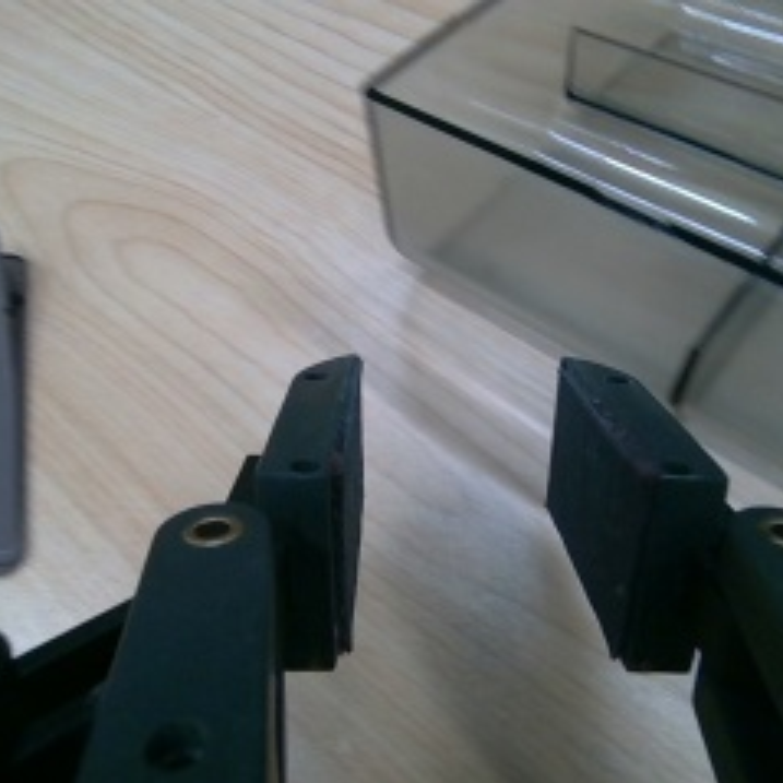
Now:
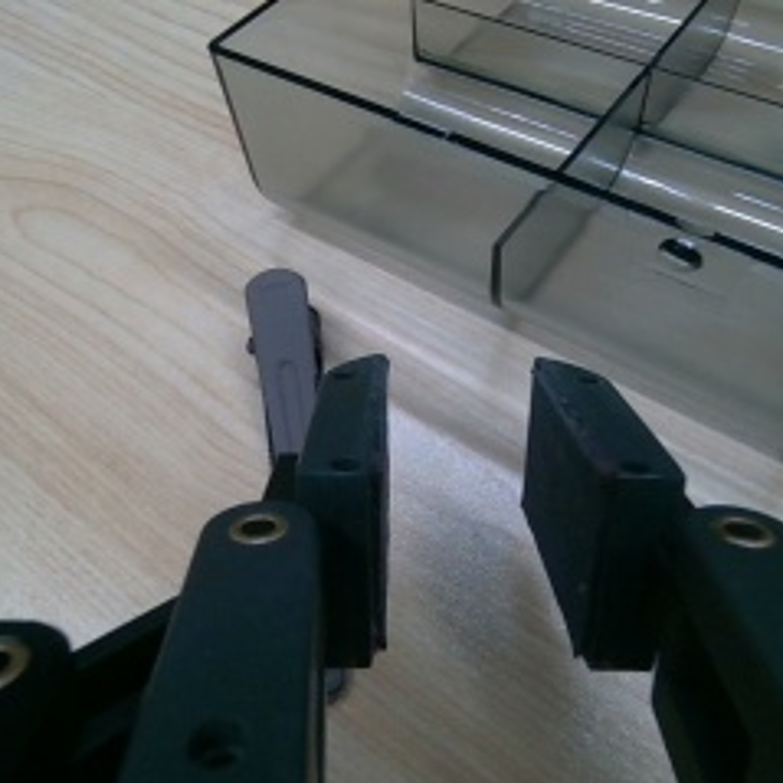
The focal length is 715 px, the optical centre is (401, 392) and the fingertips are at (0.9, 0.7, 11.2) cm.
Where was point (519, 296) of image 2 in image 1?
[705, 401]
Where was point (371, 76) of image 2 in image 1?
[519, 114]
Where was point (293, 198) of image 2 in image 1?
[424, 251]
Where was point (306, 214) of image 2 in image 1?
[438, 271]
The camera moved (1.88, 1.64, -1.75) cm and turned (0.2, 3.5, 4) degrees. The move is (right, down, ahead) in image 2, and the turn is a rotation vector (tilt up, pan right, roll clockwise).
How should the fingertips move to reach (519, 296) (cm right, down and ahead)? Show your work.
Same point in image 1: (705, 401)
Lens distortion: small
Without the rotation = (705, 401) rotated by (-0.2, -3.5, -4) degrees = (655, 384)
Parallax in x = 655 - 519 = 136 px
Pixels from centre = 655 - 401 = 254 px
Depth = (focal length · move right - pixels from centre · move ahead) / parallax = (715 · 1.88 - 254 · (-1.75)) / 136 = (1344.2 - (-444.5)) / 136 = 1788.7 / 136 = 13.2 cm
Right of the camera = (x - centre x) · depth / focal length = (519 - 401) · 13.2 / 715 = 2.2 cm
Down from the camera = (y - centre y) · depth / focal length = (296 - 392) · 13.2 / 715 = -1.8 cm
From the fingertips = (right, down, depth) - fingertips = (2.2, -1.8, 13.2) - (0.9, 0.7, 11.2) = (1.3, -2.5, 2.0) cm
Would closing now pinch that exact spot? no
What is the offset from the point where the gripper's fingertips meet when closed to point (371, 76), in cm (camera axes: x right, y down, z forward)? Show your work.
Same point in image 1: (519, 114)
Lens distortion: small
Without the rotation = (519, 114) rotated by (-0.2, -3.5, -4) degrees = (455, 113)
Parallax in x = 455 - 371 = 84 px
Pixels from centre = 455 - 401 = 54 px
Depth = (focal length · move right - pixels from centre · move ahead) / parallax = (715 · 1.88 - 54 · (-1.75)) / 84 = (1344.2 - (-94.5)) / 84 = 1438.7 / 84 = 17.1 cm
Right of the camera = (x - centre x) · depth / focal length = (371 - 401) · 17.1 / 715 = -0.7 cm
Down from the camera = (y - centre y) · depth / focal length = (76 - 392) · 17.1 / 715 = -7.6 cm
From the fingertips = (right, down, depth) - fingertips = (-0.7, -7.6, 17.1) - (0.9, 0.7, 11.2) = (-1.6, -8.3, 5.9) cm
Would closing now pinch that exact spot? no
